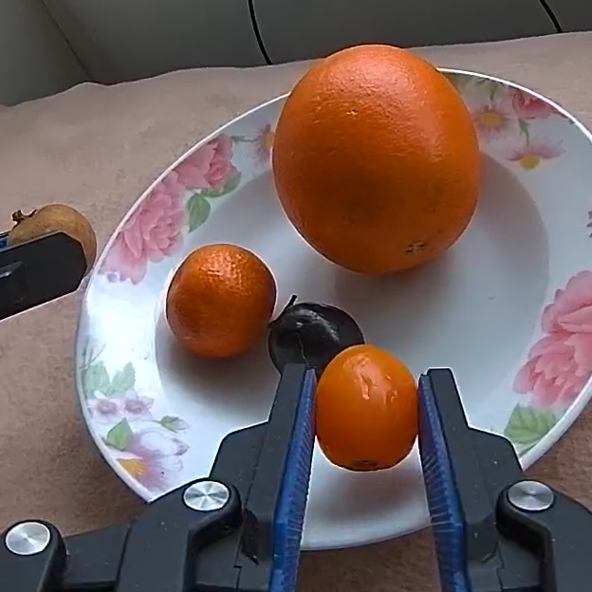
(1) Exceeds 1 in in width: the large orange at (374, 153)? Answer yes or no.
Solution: yes
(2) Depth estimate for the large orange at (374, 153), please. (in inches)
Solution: Roughly 6.1 in from the viewpoint.
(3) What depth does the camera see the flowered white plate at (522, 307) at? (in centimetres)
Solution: About 16.0 cm from the camera.
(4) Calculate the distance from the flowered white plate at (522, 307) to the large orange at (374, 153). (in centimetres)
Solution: roughly 6.0 cm
